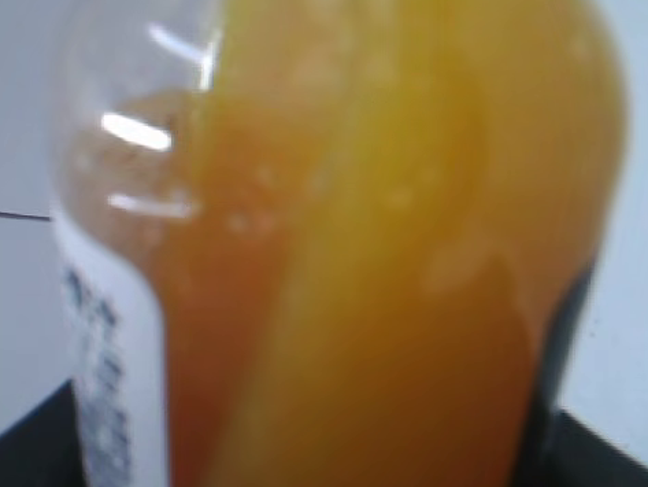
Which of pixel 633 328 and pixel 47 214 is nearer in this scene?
pixel 633 328

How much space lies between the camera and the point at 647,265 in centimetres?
19.7

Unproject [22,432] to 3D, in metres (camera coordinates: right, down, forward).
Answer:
(-0.037, 0.023, 0.083)

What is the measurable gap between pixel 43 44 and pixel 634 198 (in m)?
0.292

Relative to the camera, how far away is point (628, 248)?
0.667 feet

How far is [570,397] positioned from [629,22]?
117mm

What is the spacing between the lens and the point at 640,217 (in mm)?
200

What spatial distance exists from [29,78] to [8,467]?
1.052 feet

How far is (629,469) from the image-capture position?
80 mm

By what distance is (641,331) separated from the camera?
0.197 meters

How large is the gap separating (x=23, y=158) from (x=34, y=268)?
2.56 inches

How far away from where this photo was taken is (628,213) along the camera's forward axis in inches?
8.05

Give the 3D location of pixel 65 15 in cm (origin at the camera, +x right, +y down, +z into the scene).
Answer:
(-13.6, -12.0, 34.2)

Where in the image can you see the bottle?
(389,246)

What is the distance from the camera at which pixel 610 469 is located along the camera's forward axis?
0.079 meters

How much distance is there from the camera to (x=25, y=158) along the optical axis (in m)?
0.360

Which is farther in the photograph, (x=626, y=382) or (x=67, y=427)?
(x=626, y=382)
